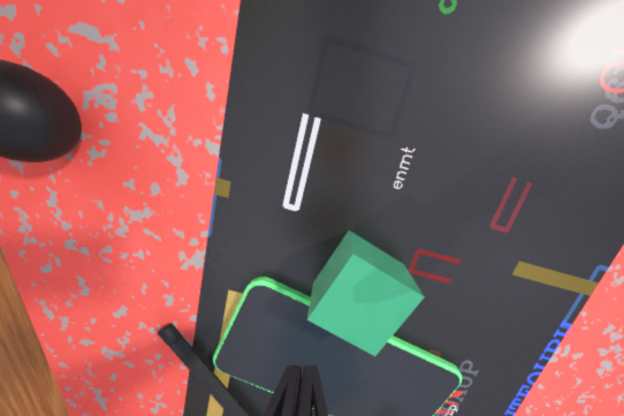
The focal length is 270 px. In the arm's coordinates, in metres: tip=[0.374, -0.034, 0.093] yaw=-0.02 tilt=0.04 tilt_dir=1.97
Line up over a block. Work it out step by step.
Block: at (363, 294)
Spot straight below the gripper: (315, 286)
Offset right in the picture ≈ 0.025 m
Offset up in the picture ≈ 0.016 m, ignoring height (the point only appears below the landing spot because of the viewpoint)
Picture right, in the arm's axes = (cos(yaw), sin(yaw)) = (cos(-0.02), sin(-0.02)) = (1.000, -0.020)
Picture up, in the arm's axes = (-sin(yaw), cos(yaw)) = (0.020, 1.000)
Move = offset right × picture right + offset up × picture up = 0.025 × (1.000, -0.020) + 0.016 × (0.020, 1.000) = (0.025, 0.015) m
Goal = tip + move = (0.374, -0.034) + (0.025, 0.015) = (0.399, -0.019) m
Distance to move = √(0.025² + 0.015²) = 0.029 m
Lined up already (within 0.02 m)? 0.029 ≥ 0.02, so no
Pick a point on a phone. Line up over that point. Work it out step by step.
Phone: at (347, 371)
Spot straight below the gripper: (315, 286)
Offset right in the picture ≈ 0.020 m
Offset up in the picture ≈ -0.056 m
Picture right, in the arm's axes = (cos(yaw), sin(yaw)) = (cos(-0.02), sin(-0.02)) = (1.000, -0.020)
Picture up, in the arm's axes = (-sin(yaw), cos(yaw)) = (0.020, 1.000)
Move = offset right × picture right + offset up × picture up = 0.020 × (1.000, -0.020) + (-0.056) × (0.020, 1.000) = (0.019, -0.056) m
Goal = tip + move = (0.374, -0.034) + (0.019, -0.056) = (0.393, -0.090) m
Distance to move = √(0.019² + (-0.056)²) = 0.059 m
Lined up already (within 0.02 m)? 0.059 ≥ 0.02, so no
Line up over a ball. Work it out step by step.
Ball: at (18, 112)
Spot straight below the gripper: (315, 286)
Offset right in the picture ≈ -0.111 m
Offset up in the picture ≈ 0.091 m
Picture right, in the arm's axes = (cos(yaw), sin(yaw)) = (cos(-0.02), sin(-0.02)) = (1.000, -0.020)
Picture up, in the arm's axes = (-sin(yaw), cos(yaw)) = (0.020, 1.000)
Move = offset right × picture right + offset up × picture up = -0.111 × (1.000, -0.020) + 0.091 × (0.020, 1.000) = (-0.109, 0.093) m
Goal = tip + move = (0.374, -0.034) + (-0.109, 0.093) = (0.265, 0.059) m
Distance to move = √((-0.109)² + 0.093²) = 0.143 m
Lined up already (within 0.02 m)? 0.143 ≥ 0.02, so no
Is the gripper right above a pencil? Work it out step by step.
Pencil: at (207, 378)
Spot straight below the gripper: (315, 286)
Offset right in the picture ≈ -0.070 m
Offset up in the picture ≈ -0.062 m
Picture right, in the arm's axes = (cos(yaw), sin(yaw)) = (cos(-0.02), sin(-0.02)) = (1.000, -0.020)
Picture up, in the arm's axes = (-sin(yaw), cos(yaw)) = (0.020, 1.000)
Move = offset right × picture right + offset up × picture up = -0.070 × (1.000, -0.020) + (-0.062) × (0.020, 1.000) = (-0.071, -0.061) m
Goal = tip + move = (0.374, -0.034) + (-0.071, -0.061) = (0.303, -0.095) m
Distance to move = √((-0.071)² + (-0.061)²) = 0.094 m
Lined up (within 0.02 m)? 0.094 ≥ 0.02, so no
